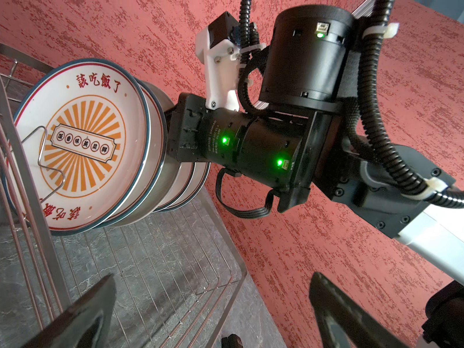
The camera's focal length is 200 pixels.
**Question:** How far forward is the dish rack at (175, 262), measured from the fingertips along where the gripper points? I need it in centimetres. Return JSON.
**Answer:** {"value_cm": 23}

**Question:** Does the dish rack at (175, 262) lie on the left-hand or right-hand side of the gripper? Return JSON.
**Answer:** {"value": "left"}

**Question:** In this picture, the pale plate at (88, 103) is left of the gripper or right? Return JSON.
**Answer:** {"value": "left"}

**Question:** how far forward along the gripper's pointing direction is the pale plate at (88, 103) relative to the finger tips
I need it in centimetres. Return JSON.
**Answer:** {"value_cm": 21}

